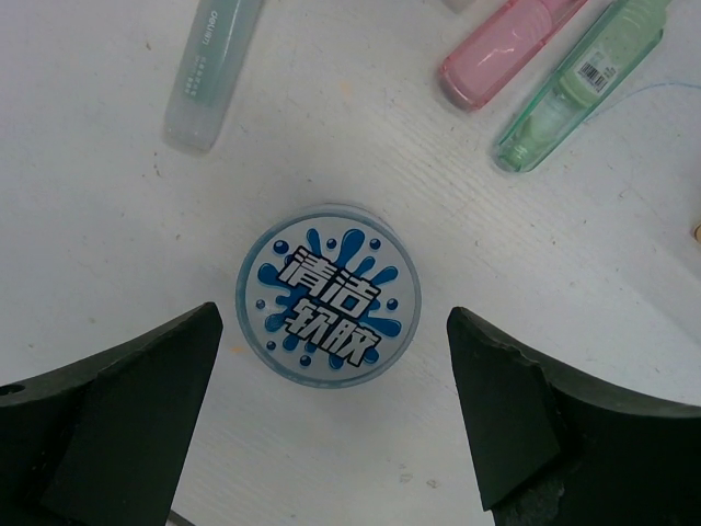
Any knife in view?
No
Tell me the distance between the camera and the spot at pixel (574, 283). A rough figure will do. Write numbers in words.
Two hundred fifteen millimetres
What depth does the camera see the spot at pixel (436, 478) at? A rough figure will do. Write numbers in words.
Two hundred thirty-eight millimetres
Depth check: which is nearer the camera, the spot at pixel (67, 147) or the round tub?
The round tub
